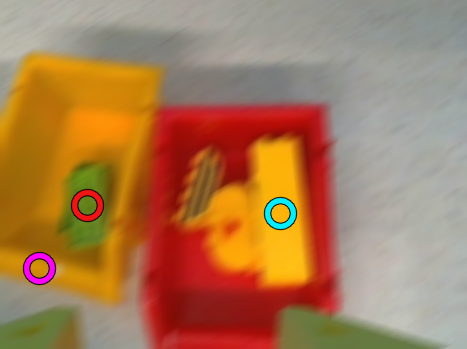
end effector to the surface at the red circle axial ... 0.235 metres
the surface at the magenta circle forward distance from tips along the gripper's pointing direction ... 0.199 metres
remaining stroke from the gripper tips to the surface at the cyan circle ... 0.181 metres
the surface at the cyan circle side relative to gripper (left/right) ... right
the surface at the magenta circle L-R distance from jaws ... left 0.106 metres
